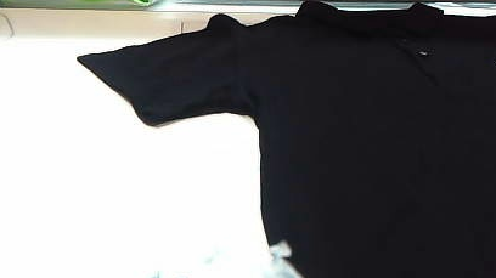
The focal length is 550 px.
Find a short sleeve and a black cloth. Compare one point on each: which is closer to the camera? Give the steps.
Short sleeve: pixel (178, 77), depth ≈ 56.4 cm
Black cloth: pixel (432, 148), depth ≈ 45.0 cm
Compare the depths: 45.0 < 56.4
Answer: black cloth
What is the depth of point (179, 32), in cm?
67.9
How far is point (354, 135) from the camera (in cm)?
46.6
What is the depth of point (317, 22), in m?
0.728
